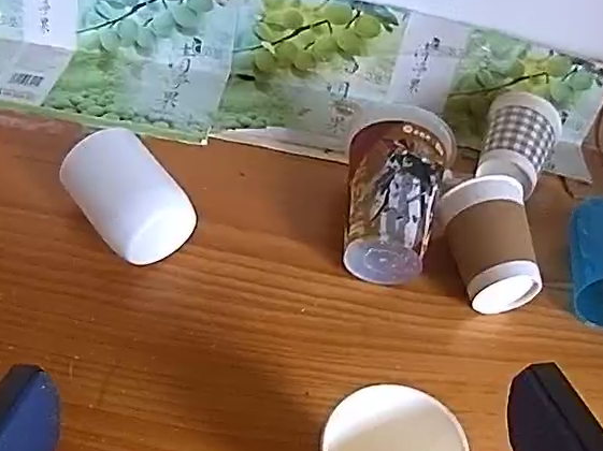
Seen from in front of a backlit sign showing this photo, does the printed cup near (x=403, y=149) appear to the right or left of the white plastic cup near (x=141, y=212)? right
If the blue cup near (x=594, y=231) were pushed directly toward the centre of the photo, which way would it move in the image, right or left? left
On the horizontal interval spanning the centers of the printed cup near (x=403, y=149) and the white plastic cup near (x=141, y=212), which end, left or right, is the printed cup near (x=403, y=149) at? right
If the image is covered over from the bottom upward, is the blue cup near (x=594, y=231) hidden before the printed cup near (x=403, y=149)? yes
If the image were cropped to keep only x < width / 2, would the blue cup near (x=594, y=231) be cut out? yes
